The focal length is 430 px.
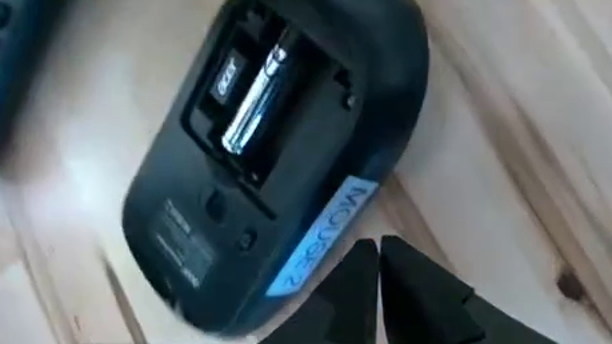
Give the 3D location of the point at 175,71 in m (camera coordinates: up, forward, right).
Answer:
(0.034, 0.152, -0.044)

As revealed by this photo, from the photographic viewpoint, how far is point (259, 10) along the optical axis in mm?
105

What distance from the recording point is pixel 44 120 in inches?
6.98

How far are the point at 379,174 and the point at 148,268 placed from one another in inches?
2.86

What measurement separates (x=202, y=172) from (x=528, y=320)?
3.75 inches

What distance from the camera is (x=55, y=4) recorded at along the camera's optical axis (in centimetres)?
16.8

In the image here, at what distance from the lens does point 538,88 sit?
10.7cm

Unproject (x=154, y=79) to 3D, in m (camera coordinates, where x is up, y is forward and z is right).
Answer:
(0.032, 0.156, -0.053)

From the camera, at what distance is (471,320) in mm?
60

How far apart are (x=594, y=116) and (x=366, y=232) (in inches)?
2.66

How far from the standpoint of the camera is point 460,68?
0.12 meters

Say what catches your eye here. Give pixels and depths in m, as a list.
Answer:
- black computer mouse (276, 142): 0.106 m
- silver battery (254, 104): 0.107 m

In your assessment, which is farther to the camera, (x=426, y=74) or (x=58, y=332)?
(x=58, y=332)

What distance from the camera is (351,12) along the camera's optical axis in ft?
0.32

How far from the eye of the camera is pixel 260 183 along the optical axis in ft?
0.35

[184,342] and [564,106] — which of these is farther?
[184,342]

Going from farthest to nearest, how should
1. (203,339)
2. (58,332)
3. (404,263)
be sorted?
1. (58,332)
2. (203,339)
3. (404,263)
